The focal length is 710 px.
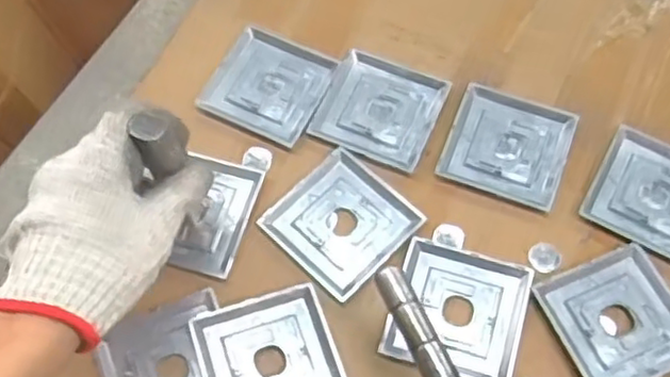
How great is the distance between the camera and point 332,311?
1.626 ft

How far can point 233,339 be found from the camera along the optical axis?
483mm

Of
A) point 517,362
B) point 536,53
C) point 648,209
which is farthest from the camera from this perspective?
point 536,53

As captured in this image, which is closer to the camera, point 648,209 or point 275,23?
point 648,209

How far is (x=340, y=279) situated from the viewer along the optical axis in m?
0.506

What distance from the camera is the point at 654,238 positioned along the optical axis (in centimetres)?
51.6

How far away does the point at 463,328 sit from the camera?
48.6 centimetres

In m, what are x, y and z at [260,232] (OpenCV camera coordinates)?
(-0.055, 0.033, 0.523)

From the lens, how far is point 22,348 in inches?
14.49

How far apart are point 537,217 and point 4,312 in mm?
363

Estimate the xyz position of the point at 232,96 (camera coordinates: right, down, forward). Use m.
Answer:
(-0.083, -0.074, 0.577)

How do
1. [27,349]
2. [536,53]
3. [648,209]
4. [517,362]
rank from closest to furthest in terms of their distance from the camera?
[27,349] → [517,362] → [648,209] → [536,53]

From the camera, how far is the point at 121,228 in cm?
40.6

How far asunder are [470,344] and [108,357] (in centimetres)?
24.9

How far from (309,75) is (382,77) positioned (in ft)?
0.198

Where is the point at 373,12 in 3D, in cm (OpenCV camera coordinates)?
(3.3, -15.2, 62.1)

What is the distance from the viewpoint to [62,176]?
15.87 inches

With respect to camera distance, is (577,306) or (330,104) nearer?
(577,306)

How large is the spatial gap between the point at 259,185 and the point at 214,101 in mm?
87

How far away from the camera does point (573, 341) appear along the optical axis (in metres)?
0.478

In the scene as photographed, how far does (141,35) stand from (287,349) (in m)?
0.306

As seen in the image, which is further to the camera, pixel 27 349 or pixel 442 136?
pixel 442 136

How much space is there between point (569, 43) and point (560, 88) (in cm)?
4.8
